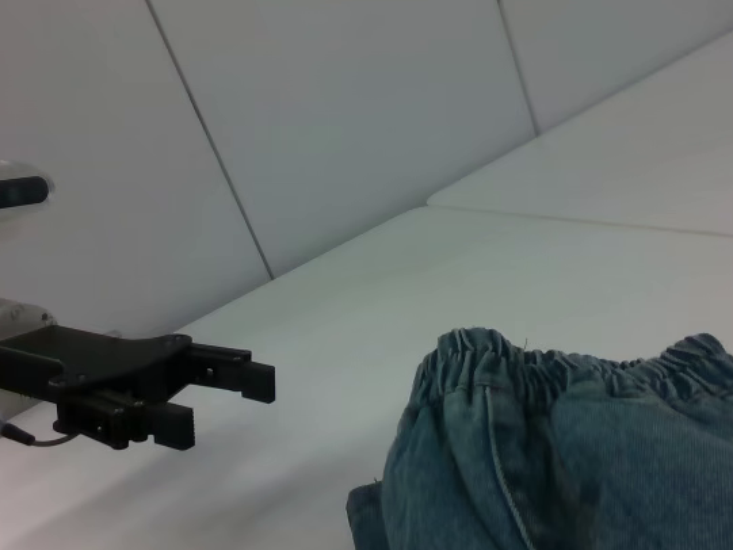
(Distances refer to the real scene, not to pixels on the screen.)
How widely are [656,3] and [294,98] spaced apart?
52.6cm

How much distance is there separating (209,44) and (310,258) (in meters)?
0.261

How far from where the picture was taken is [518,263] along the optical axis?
0.690 meters

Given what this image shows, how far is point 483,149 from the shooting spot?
1037 millimetres

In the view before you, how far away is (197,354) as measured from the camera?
1.491 ft

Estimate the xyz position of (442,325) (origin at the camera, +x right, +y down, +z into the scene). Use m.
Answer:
(0.058, 0.039, 0.631)

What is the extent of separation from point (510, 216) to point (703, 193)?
0.621 feet

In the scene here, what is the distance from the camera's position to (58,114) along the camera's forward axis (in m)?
0.807

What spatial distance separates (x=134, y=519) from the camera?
0.529m

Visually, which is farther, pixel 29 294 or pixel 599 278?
pixel 29 294

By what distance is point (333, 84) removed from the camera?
36.85 inches

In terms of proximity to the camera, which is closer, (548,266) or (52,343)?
(52,343)

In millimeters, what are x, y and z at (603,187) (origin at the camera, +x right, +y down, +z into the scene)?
(224, -83, 783)

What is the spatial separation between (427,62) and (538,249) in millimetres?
372

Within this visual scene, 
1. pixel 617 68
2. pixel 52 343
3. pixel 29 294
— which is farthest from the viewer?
pixel 617 68

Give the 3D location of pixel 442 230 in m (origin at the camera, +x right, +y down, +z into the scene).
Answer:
(0.079, -0.046, 0.856)

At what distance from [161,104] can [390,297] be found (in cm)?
32.9

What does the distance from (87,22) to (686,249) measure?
1.937 ft

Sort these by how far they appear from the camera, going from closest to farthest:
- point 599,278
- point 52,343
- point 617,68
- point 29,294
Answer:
point 52,343
point 599,278
point 29,294
point 617,68

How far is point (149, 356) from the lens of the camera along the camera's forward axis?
429mm

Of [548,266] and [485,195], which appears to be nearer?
[548,266]

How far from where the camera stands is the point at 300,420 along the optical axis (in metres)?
0.571

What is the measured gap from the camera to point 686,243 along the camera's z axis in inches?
23.78
